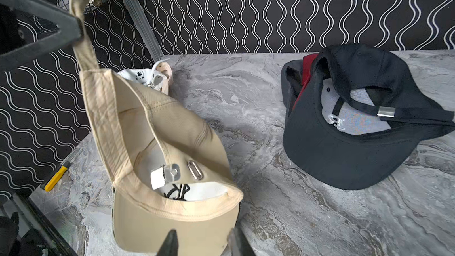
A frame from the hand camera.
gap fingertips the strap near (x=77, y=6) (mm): 199
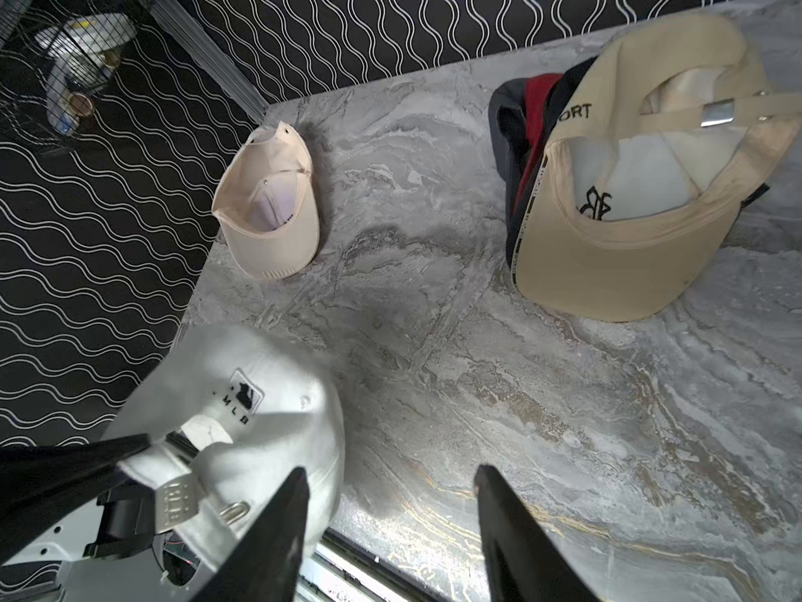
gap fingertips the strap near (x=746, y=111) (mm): 403
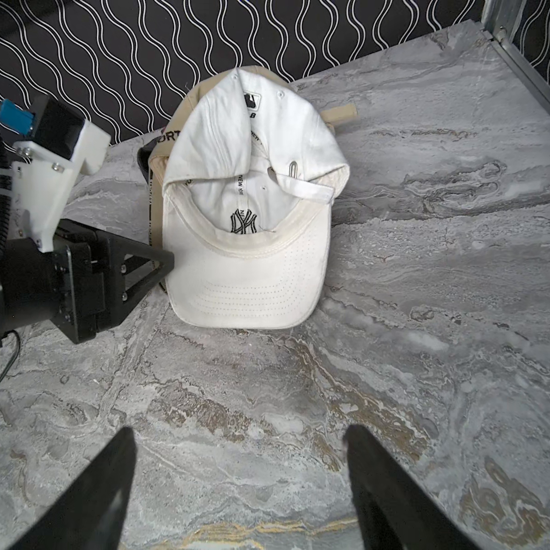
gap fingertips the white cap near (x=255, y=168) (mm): 306
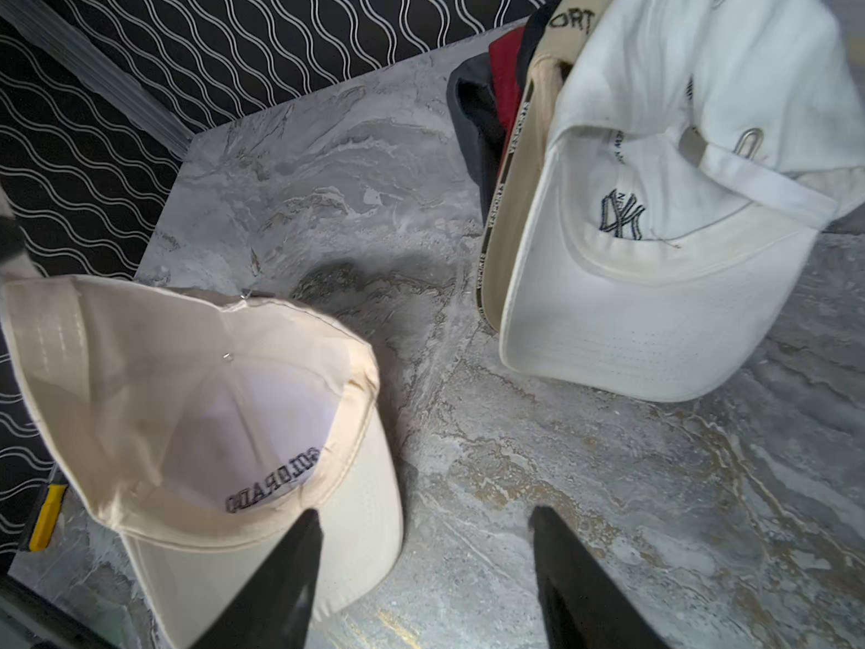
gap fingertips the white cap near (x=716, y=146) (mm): 282
